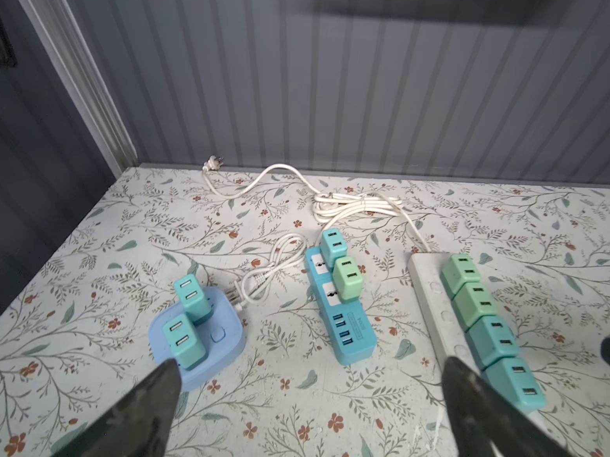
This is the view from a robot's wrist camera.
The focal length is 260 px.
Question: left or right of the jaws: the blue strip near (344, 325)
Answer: Right.

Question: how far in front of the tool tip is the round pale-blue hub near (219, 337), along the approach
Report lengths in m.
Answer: 0.166 m.

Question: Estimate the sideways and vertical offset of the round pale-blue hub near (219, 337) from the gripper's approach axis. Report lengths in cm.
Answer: Left by 10.7 cm, down by 17.1 cm.

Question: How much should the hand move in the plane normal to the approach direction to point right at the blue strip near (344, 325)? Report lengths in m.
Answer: Right by 0.046 m, down by 0.171 m.

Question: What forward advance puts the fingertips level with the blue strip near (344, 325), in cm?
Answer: 18.2 cm.

